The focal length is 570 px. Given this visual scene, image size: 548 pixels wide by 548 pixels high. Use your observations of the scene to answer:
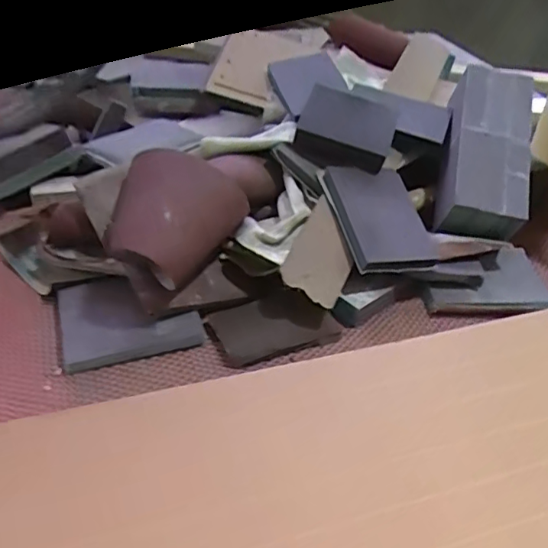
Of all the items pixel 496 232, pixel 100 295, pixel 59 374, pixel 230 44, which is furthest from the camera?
pixel 230 44

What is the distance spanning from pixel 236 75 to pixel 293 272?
1.112 feet

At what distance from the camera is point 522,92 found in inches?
23.95

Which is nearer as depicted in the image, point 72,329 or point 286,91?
point 72,329

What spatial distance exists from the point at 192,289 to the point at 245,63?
374 mm

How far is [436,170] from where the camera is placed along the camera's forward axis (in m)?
0.633

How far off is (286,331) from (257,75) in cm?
45.3

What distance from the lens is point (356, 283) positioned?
52.6 cm

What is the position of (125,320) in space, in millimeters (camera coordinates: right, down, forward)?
(-128, 40, 490)

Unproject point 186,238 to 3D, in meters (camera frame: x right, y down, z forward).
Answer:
(-0.096, -0.039, 0.625)

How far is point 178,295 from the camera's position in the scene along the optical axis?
19.70 inches

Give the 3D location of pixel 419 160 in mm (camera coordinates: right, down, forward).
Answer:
(161, -126, 627)

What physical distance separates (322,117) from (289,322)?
223mm

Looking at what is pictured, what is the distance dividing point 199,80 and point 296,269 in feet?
0.864

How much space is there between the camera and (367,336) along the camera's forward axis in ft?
1.754

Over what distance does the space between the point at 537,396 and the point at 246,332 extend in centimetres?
24.2

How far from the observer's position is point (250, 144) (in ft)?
1.909

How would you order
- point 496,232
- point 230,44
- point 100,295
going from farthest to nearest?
point 230,44 → point 496,232 → point 100,295

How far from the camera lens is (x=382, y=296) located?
0.543m

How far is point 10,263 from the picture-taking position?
567mm

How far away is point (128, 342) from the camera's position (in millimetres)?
484

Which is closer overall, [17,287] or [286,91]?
[17,287]

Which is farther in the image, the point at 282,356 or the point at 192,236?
the point at 192,236
